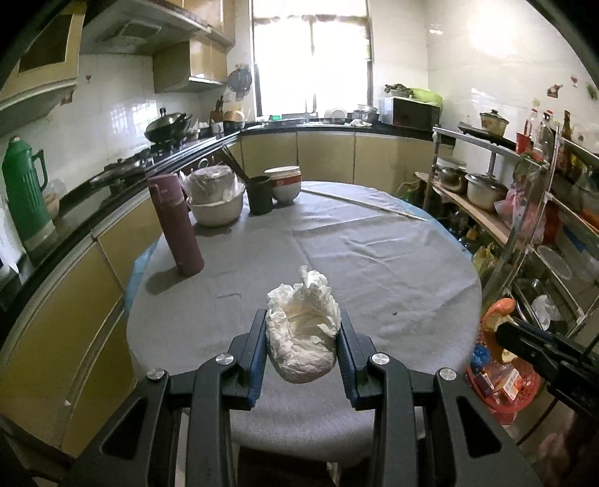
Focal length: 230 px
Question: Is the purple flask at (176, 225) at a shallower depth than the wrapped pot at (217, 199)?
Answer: Yes

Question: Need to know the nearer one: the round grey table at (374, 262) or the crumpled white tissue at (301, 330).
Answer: I'd say the crumpled white tissue.

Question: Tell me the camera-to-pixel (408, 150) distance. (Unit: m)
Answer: Its depth is about 1.49 m.

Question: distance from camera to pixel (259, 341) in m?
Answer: Maybe 0.09 m.

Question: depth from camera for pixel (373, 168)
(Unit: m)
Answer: It's about 1.61 m away.

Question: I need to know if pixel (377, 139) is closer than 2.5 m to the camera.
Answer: Yes

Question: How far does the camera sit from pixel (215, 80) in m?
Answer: I'd estimate 1.45 m.

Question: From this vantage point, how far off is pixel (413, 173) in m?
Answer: I'd estimate 1.59 m.

